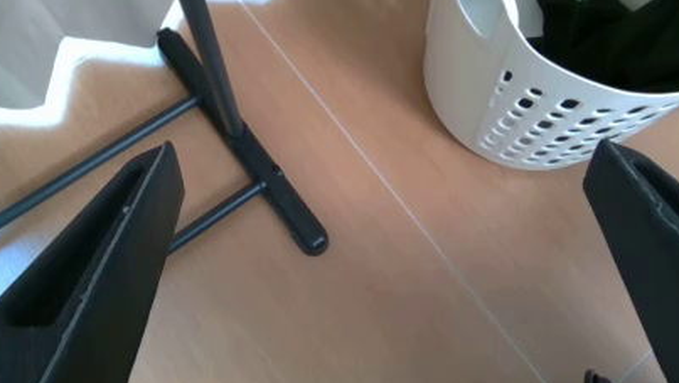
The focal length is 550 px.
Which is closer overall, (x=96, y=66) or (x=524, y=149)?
(x=524, y=149)

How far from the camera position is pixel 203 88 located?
0.804 meters

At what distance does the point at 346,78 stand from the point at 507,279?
384 mm

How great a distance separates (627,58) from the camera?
649 millimetres

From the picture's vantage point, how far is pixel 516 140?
685 millimetres

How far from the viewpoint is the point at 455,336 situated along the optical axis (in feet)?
2.470

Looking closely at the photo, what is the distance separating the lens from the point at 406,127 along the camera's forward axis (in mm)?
838

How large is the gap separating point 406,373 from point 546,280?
0.238m

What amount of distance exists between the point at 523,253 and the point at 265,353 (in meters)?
0.386

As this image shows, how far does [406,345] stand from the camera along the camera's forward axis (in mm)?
747

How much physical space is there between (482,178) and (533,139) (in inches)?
6.45

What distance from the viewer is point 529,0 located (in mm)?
880

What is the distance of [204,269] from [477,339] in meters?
0.385

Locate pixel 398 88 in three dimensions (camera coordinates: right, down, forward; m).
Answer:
(0.092, -0.160, 0.857)

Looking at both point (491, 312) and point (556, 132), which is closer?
point (556, 132)

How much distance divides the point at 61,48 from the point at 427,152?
57.7cm

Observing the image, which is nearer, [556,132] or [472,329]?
[556,132]

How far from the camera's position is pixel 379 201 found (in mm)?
802

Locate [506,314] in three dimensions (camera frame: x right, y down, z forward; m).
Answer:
(0.231, 0.170, 0.764)

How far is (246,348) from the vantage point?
0.737m

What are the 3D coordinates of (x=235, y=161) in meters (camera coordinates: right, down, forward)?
(-0.152, -0.045, 0.809)
